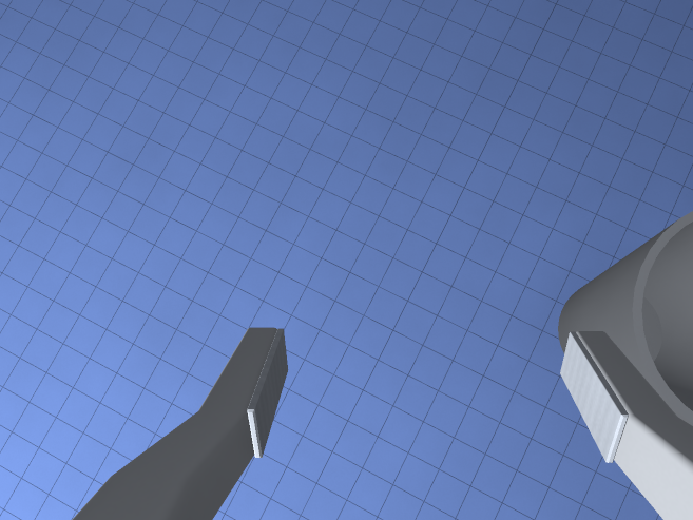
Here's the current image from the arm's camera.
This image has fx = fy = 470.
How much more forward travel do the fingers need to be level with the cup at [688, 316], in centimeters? 10.5 cm.
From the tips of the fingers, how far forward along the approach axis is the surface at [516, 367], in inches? 4.4 in.
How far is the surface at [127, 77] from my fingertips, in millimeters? 282 mm.
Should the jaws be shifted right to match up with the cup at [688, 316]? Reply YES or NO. YES.
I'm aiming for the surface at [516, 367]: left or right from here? Right.
